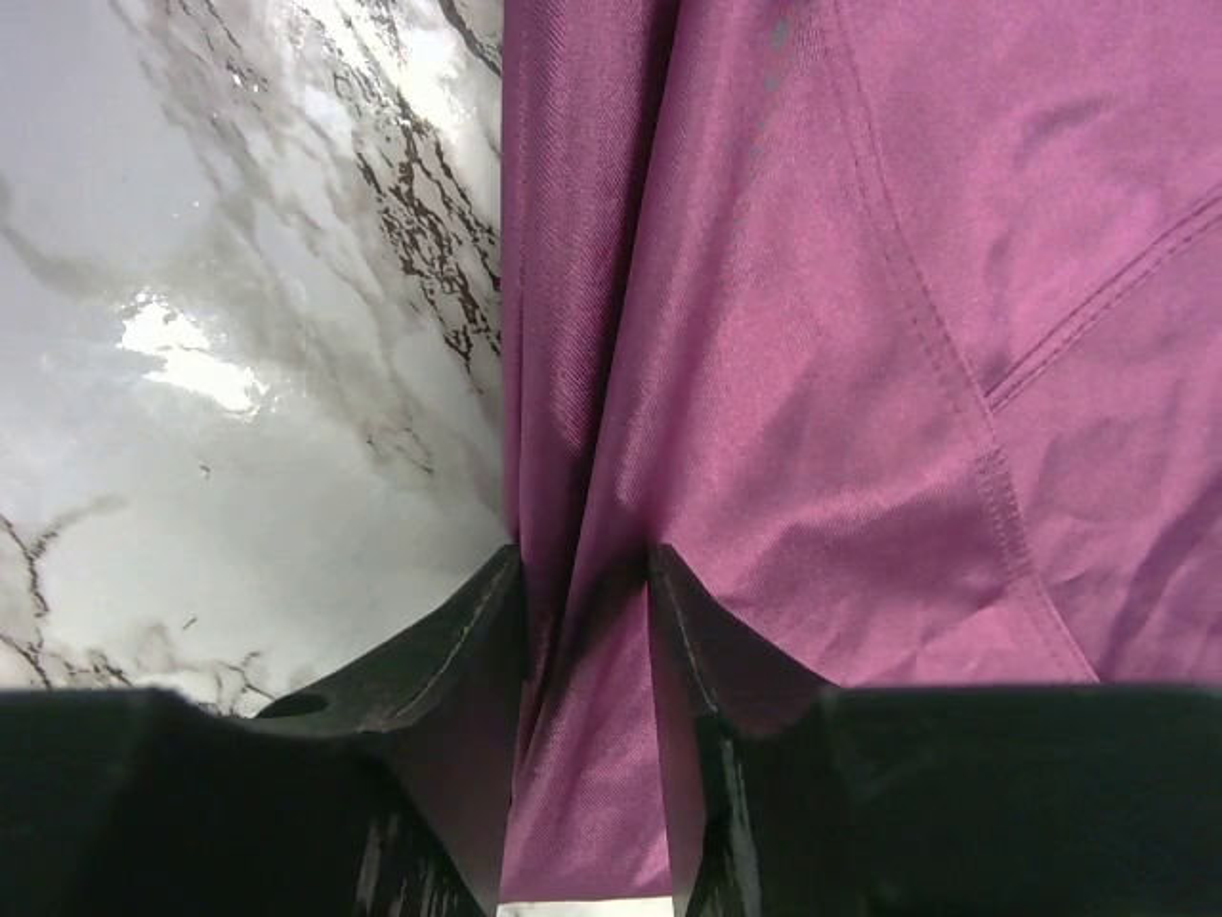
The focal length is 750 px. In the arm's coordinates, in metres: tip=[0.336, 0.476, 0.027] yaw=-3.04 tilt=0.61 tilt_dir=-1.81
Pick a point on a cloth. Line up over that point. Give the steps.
Cloth: pixel (863, 268)
Spot straight below the gripper: (585, 561)
Gap right in the picture ≈ 0.056 m
Gap up in the picture ≈ 0.056 m
Picture right, in the arm's axes = (cos(yaw), sin(yaw)) = (cos(-3.04), sin(-3.04)) = (-0.995, -0.101)
Picture up, in the arm's axes = (-sin(yaw), cos(yaw)) = (0.101, -0.995)
Move = gap right · picture right + gap up · picture up = 0.056 · (-0.995, -0.101) + 0.056 · (0.101, -0.995) = (-0.050, -0.061) m
New position = tip + move = (0.336, 0.476) + (-0.050, -0.061) = (0.286, 0.415) m
Length of the move = √((-0.050)² + (-0.061)²) = 0.079 m
Lined up to begin with (within 0.02 m)? 0.079 ≥ 0.02, so no
